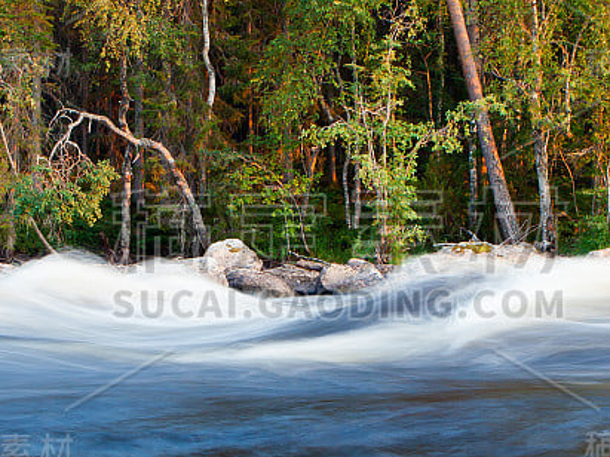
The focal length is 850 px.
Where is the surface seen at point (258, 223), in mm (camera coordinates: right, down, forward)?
(-893, -97, 16581)

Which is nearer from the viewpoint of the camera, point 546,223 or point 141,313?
point 141,313

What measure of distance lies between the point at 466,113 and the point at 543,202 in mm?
2265

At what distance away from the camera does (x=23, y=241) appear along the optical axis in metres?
16.5

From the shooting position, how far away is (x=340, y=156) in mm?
21018

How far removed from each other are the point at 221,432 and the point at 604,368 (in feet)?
9.50

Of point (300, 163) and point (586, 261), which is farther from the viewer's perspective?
point (300, 163)

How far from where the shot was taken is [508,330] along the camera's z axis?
694cm

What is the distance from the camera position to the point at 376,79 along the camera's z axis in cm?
1525

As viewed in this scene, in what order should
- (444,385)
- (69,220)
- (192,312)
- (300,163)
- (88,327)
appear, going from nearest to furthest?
1. (444,385)
2. (88,327)
3. (192,312)
4. (69,220)
5. (300,163)

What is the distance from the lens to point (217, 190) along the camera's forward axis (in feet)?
56.5

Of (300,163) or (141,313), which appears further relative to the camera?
(300,163)

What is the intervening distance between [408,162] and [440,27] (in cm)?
501

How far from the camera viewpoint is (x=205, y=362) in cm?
612

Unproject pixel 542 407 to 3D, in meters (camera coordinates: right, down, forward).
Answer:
(1.21, 0.91, 4.25)

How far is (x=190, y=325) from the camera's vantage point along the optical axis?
880cm

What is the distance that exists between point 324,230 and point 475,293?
9.29 m

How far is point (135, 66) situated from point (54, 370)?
498 inches

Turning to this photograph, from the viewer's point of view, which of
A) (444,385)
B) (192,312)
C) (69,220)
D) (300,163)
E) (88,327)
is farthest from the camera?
(300,163)

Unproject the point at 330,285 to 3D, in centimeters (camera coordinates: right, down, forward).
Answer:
(37, 84, 1240)

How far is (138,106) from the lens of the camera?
1754 centimetres

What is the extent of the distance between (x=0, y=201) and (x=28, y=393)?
11.6 meters

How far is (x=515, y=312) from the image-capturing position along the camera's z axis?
774 cm
